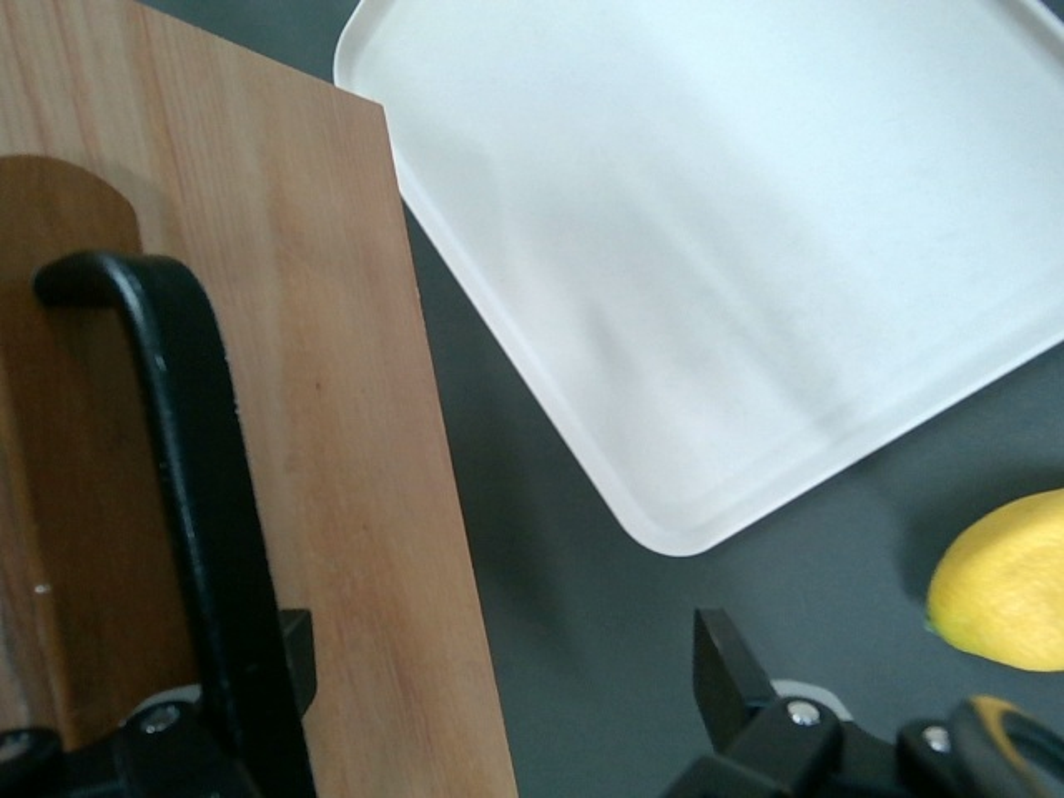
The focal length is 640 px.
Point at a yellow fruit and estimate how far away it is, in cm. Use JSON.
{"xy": [1006, 581], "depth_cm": 23.7}
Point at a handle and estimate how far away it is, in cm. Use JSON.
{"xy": [185, 466], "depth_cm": 10.3}
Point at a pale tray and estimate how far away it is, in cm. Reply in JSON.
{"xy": [732, 251], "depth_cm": 30.6}
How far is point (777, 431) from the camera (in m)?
0.306
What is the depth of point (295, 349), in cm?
17.7
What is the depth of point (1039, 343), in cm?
25.0
